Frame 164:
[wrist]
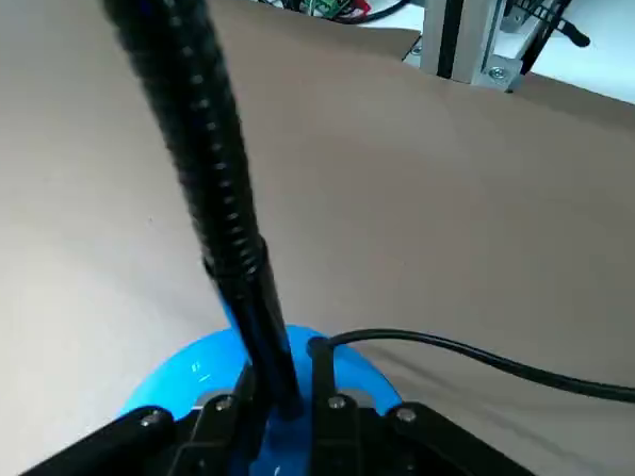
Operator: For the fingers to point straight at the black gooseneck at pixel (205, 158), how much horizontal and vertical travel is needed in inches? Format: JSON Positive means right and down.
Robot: {"right_in": -0.3, "down_in": -2.9}
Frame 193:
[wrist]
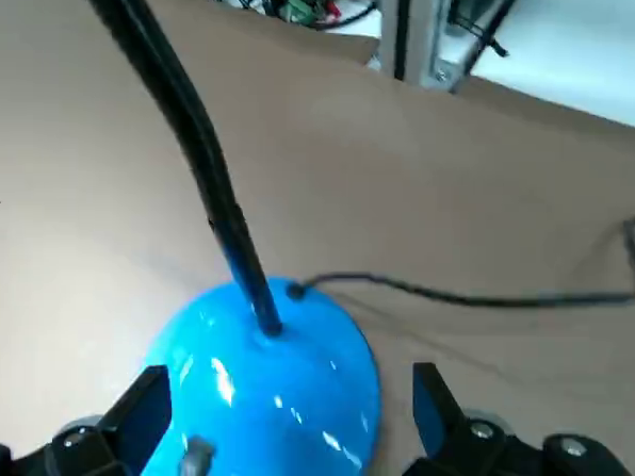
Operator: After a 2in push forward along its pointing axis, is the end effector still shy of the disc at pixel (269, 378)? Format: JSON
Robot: {"answer": true}
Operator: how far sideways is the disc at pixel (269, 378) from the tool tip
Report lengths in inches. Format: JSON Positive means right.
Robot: {"right_in": -0.7}
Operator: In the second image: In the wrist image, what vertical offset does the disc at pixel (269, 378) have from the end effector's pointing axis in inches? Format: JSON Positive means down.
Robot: {"down_in": 1.4}
